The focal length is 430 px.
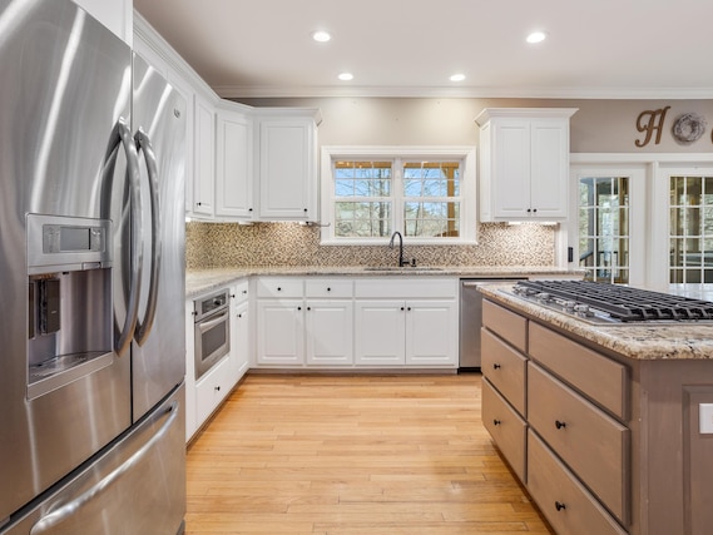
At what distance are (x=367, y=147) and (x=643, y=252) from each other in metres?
3.00

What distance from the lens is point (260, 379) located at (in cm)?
369

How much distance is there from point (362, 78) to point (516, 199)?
1.82m

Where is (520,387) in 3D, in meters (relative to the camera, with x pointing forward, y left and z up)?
(1.87, -0.72, -0.52)

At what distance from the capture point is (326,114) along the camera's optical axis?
425cm

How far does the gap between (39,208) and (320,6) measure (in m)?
2.47

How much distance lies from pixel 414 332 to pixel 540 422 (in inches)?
80.8

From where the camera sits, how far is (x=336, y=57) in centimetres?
349

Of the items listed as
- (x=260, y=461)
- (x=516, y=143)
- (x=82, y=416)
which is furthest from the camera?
(x=516, y=143)

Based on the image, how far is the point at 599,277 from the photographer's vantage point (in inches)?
171

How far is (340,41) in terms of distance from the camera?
3.22 meters

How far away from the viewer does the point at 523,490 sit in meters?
1.98

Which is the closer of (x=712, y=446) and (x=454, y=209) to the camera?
(x=712, y=446)

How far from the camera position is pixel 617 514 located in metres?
1.14

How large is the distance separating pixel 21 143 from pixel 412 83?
3.77m

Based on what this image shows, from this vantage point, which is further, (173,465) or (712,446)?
(173,465)

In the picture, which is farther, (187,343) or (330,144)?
(330,144)

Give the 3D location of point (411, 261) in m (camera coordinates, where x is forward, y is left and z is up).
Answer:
(4.28, -0.55, 0.06)

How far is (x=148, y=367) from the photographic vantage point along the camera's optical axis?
4.37 ft

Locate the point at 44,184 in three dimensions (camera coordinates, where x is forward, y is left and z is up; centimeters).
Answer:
(88, 63, 17)

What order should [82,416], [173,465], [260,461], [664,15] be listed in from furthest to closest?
[664,15] → [260,461] → [173,465] → [82,416]

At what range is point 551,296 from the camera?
67.7 inches

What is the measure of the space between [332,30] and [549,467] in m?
2.98
